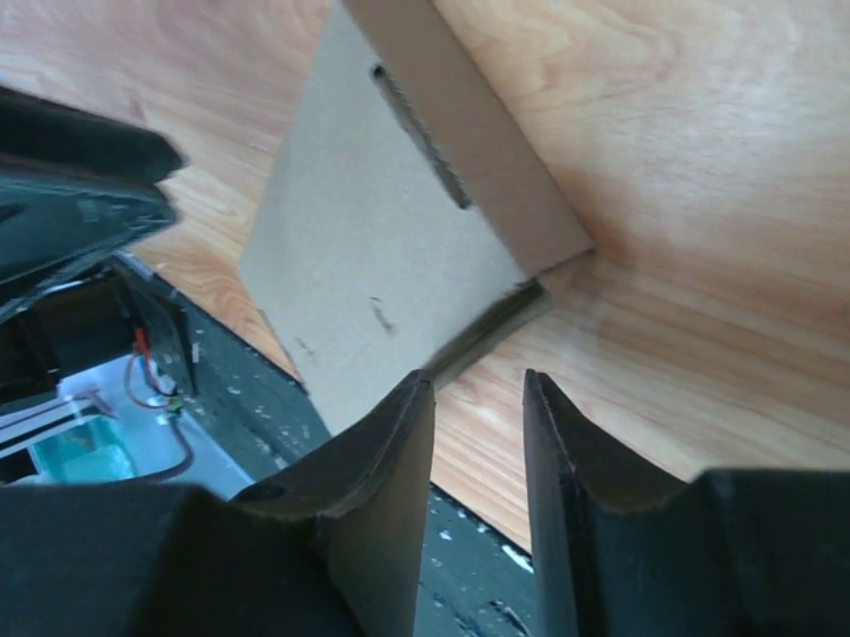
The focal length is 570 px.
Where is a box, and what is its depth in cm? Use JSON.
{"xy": [415, 228], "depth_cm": 13.9}
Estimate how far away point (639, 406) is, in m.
0.146
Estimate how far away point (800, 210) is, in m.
0.105
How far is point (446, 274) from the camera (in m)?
0.137
